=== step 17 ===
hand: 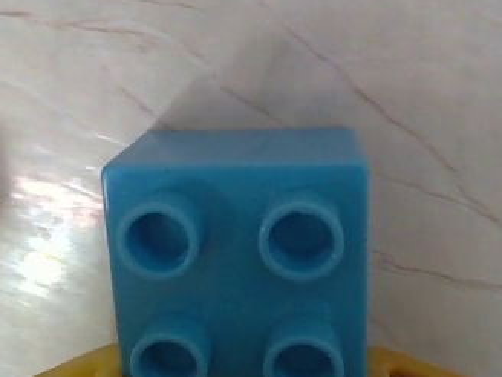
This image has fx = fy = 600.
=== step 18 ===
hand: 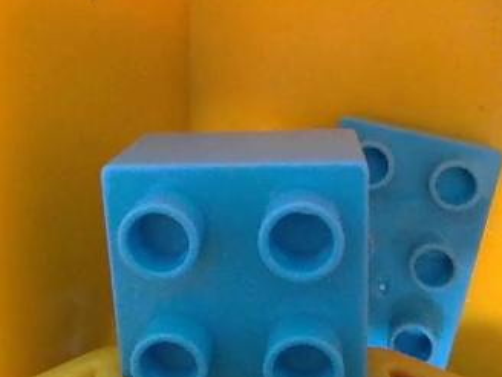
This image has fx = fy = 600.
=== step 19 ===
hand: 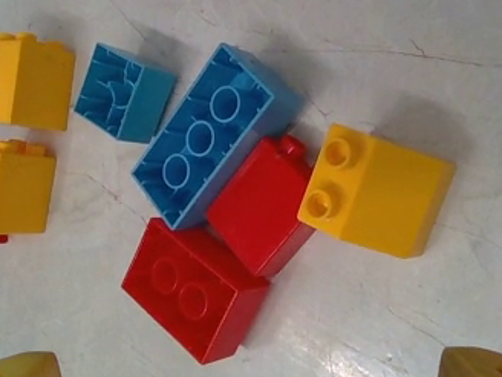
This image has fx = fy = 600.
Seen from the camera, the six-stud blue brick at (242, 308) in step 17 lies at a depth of 7 centimetres.
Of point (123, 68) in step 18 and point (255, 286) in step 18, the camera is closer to point (255, 286) in step 18.
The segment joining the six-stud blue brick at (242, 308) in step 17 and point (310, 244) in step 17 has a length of 1 centimetre.
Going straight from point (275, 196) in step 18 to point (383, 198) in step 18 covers 6 centimetres.
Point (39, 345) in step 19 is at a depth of 30 centimetres.
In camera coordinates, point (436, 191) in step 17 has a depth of 9 centimetres.
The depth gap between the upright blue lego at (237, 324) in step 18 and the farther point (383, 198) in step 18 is 5 centimetres.
